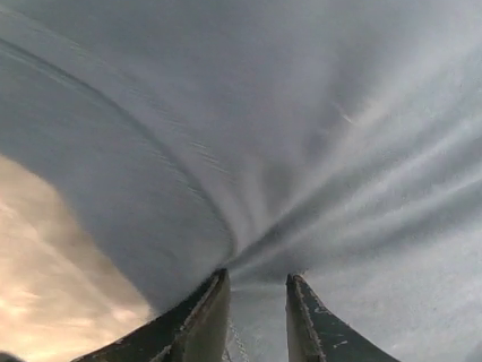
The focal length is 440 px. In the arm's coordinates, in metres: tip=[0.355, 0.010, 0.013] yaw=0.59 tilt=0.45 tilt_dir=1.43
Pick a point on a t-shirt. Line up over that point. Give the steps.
T-shirt: pixel (403, 130)
Going straight down, the gripper lands at: (248, 270)
Error right in the image: about 0.054 m
Error up in the image: about 0.046 m
Image right, in the arm's axes = (cos(yaw), sin(yaw)) = (cos(0.59), sin(0.59)) = (0.831, 0.556)
Image up, in the arm's axes = (-sin(yaw), cos(yaw)) = (-0.556, 0.831)
Move = error right * image right + error up * image up = 0.054 * (0.831, 0.556) + 0.046 * (-0.556, 0.831) = (0.019, 0.068) m
Goal = tip + move = (0.355, 0.010) + (0.019, 0.068) = (0.374, 0.078) m
Distance to move = sqrt(0.019^2 + 0.068^2) = 0.071 m
Lined up before the move (within 0.02 m)? 0.071 >= 0.02, so no
